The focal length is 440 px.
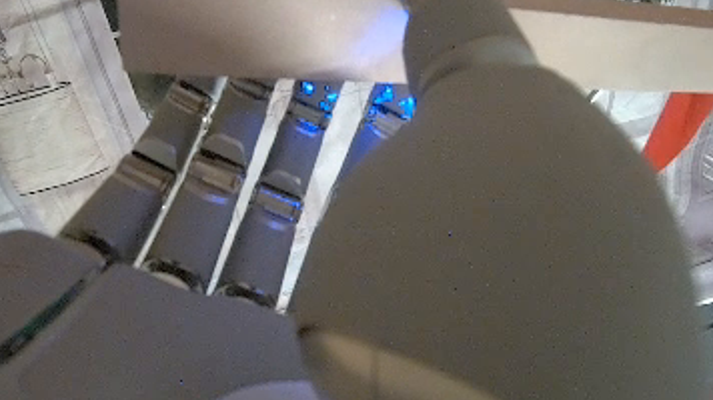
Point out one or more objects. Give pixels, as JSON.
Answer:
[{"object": "pale wooden hanger", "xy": [577, 45]}]

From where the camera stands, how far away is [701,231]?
34.31 inches

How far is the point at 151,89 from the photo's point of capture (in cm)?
49.0

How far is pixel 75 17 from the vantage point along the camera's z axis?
1.418 ft

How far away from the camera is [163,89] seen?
1.622 feet

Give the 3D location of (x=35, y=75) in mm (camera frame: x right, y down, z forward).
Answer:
(-358, -129, 444)

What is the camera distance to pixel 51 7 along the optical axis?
1.381 feet

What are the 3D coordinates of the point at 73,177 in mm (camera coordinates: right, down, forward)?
(-354, -26, 507)

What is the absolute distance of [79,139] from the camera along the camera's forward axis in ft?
1.60

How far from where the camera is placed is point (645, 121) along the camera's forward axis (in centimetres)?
72.0

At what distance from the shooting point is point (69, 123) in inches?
18.79
